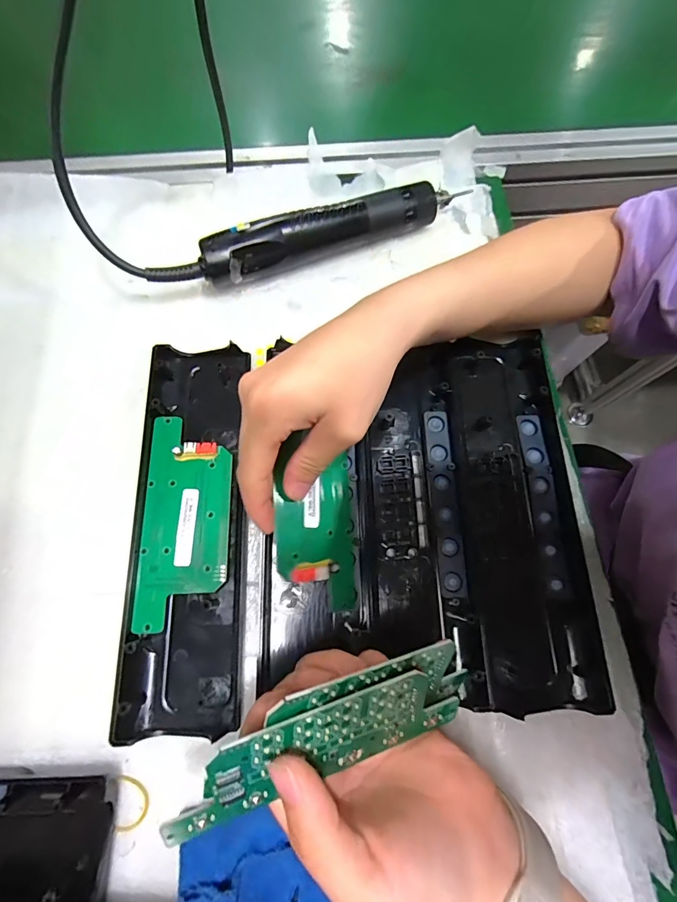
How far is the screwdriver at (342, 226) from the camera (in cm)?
32.5
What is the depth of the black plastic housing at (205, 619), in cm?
26.3
